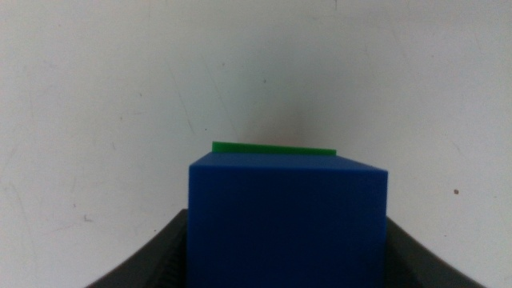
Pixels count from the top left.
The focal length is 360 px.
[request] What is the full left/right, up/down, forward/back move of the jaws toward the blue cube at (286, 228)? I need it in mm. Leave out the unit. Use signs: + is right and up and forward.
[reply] [3, 15, -14]
